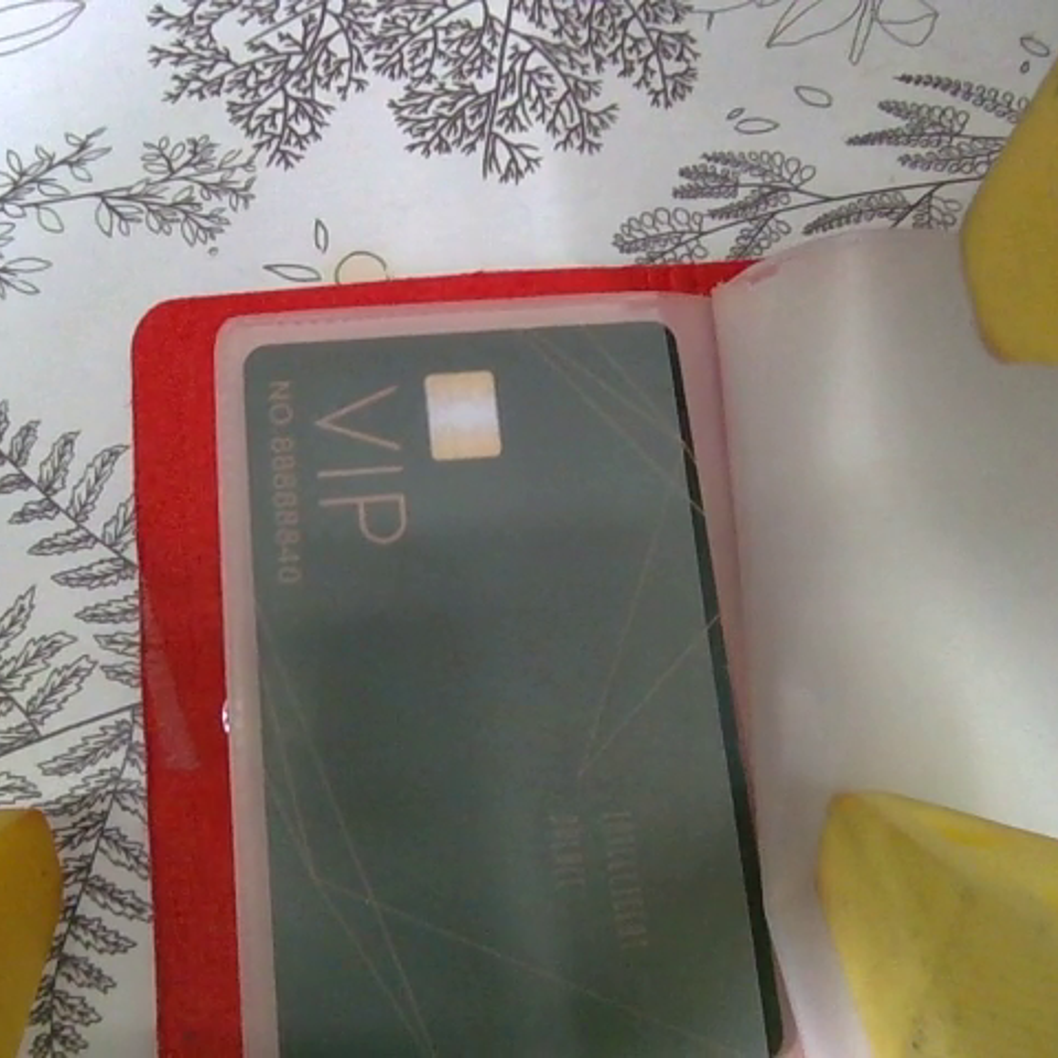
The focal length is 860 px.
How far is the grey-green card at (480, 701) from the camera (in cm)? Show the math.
Physical size ≈ 5.5 cm
Endpoints: (260, 714), (729, 688)
Apparent size = √((729 − 260)² + (714 − 688)²) = 470 px
Distance from the camera = focal length × physical size / apparent size = 860 × 5.5 / 470 = 10.1 cm
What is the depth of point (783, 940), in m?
0.094
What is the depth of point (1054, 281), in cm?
7.1
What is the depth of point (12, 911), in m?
0.085
